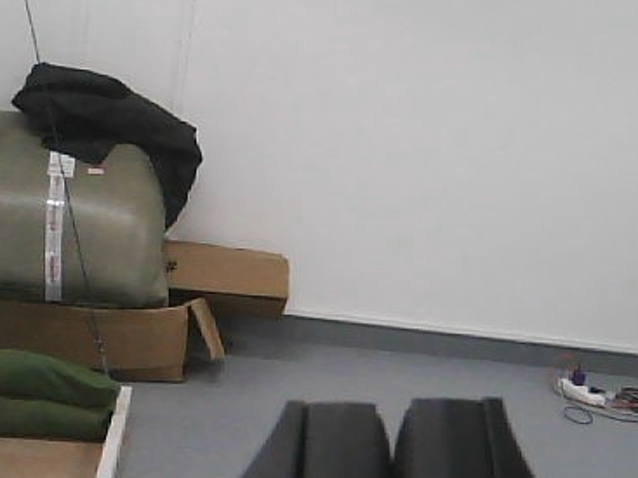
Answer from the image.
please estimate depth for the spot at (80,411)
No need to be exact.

Its depth is about 226 cm.

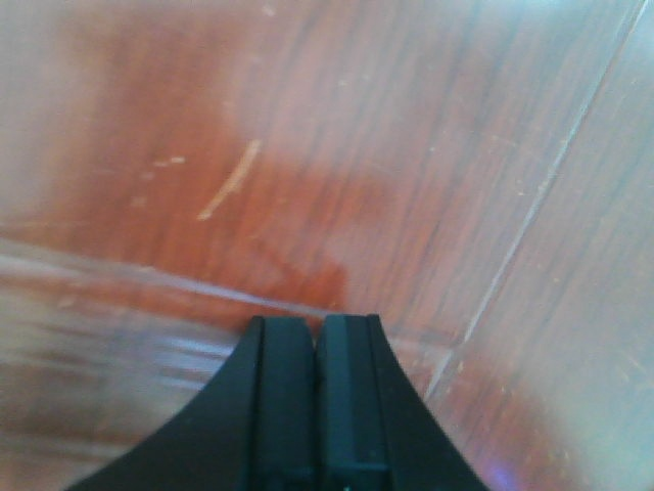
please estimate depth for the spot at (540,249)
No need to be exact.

Its depth is about 13 cm.

